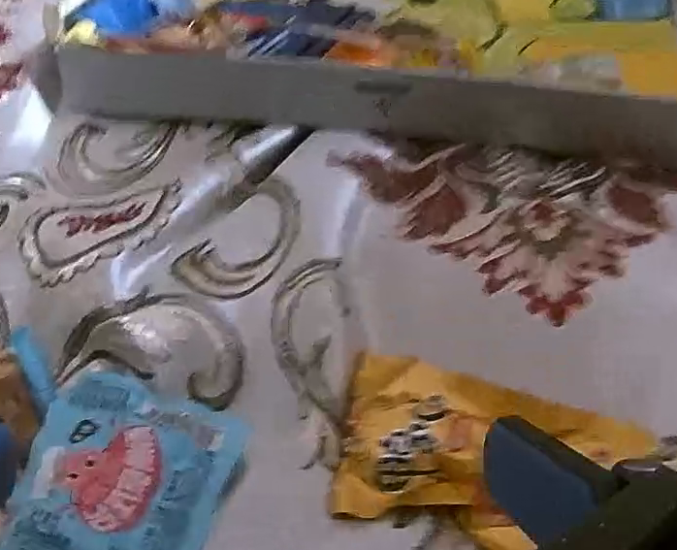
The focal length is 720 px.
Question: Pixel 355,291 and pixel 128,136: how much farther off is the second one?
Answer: 9.2 cm

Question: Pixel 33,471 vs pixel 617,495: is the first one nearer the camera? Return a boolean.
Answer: false

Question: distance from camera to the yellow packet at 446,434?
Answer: 22.6 cm

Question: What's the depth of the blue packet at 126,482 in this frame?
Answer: 20.8 cm

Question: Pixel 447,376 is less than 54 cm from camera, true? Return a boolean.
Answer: true

